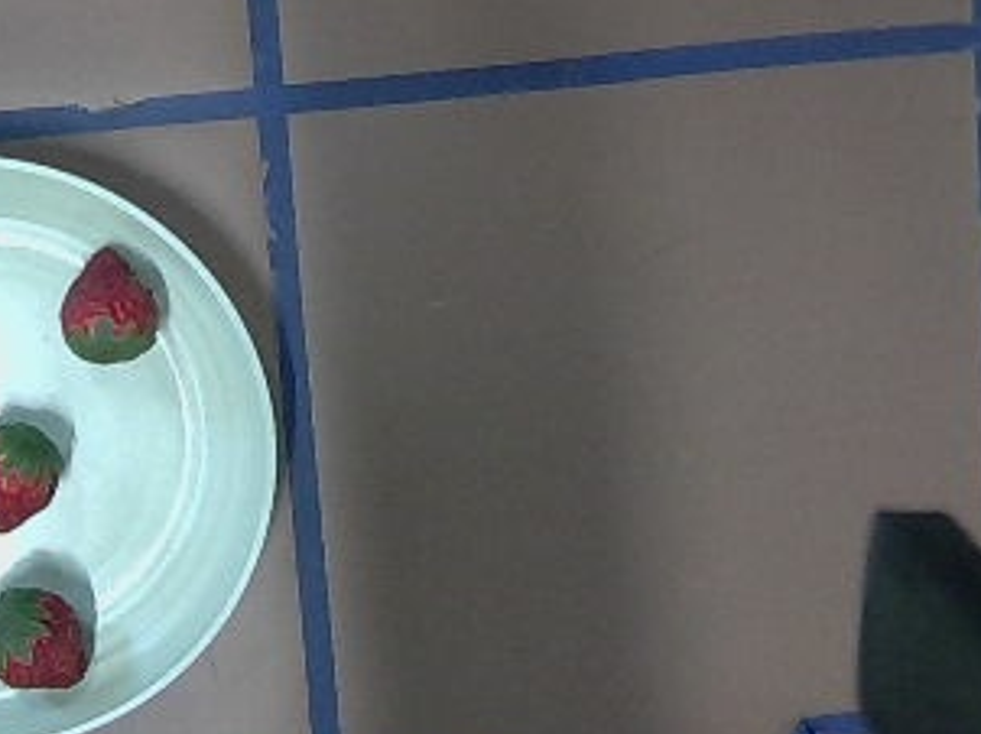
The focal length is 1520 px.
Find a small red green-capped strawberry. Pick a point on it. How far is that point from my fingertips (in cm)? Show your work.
Where the fingertips would meet: at (405, 561), depth ≈ 15.9 cm
Small red green-capped strawberry: at (34, 644), depth ≈ 49.0 cm
Forward = object depth − fingertip depth = 49.0 − 15.9 = 33.1 cm
Right of the fingertips ≈ -9.6 cm
Down from the fingertips ≈ 10.7 cm
Total distance = √(forward² + right² + down²) = √(33.1² + (-9.6)² + 10.7²) = 36.1 cm
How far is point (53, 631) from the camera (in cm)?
49.4
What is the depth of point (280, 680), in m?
0.52
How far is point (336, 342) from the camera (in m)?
0.51
